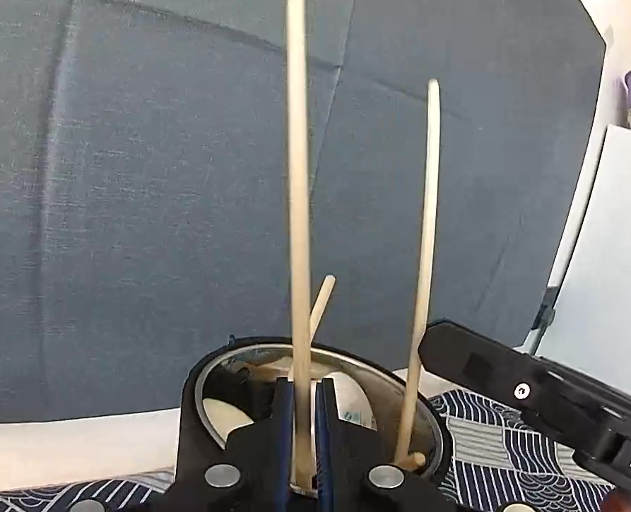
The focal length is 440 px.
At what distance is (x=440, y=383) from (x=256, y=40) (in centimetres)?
45.7

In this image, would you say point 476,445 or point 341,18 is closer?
point 341,18

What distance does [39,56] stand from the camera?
19.1 centimetres

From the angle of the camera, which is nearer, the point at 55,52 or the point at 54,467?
the point at 55,52

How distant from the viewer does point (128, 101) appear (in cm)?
23.4

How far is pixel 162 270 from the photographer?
289 millimetres

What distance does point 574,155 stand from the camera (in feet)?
2.090

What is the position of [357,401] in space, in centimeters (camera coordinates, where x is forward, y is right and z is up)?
(19.3, 2.0, -6.7)

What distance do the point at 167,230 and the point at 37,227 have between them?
3.49 inches

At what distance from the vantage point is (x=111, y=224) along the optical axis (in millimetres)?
256

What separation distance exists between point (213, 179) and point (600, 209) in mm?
763

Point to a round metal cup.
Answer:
(321, 364)

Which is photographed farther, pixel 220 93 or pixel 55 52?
pixel 220 93

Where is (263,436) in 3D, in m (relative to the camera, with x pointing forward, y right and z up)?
(0.098, -0.013, -0.043)

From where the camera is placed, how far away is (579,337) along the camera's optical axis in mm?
750

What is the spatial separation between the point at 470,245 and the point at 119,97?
0.429 m

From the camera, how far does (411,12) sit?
1.108 feet

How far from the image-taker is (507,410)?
50.4cm
